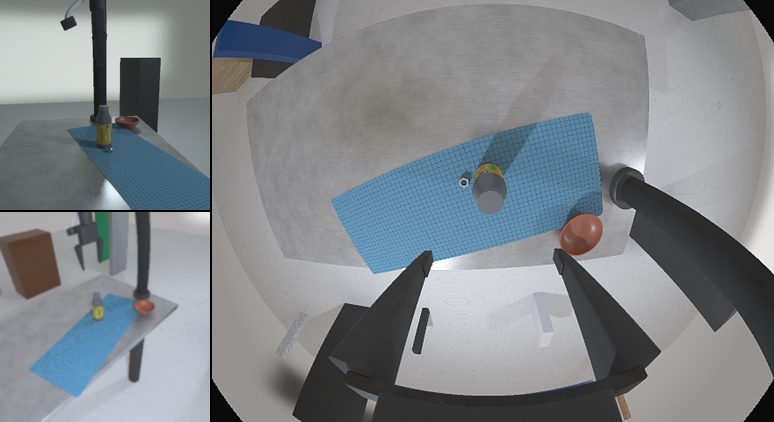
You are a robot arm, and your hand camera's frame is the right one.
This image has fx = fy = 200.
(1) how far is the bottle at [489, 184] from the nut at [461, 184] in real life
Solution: Approximately 11.7 centimeters.
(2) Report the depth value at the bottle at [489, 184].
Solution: Approximately 24.9 centimeters.
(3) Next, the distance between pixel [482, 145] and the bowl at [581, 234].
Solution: About 27.5 centimeters apart.
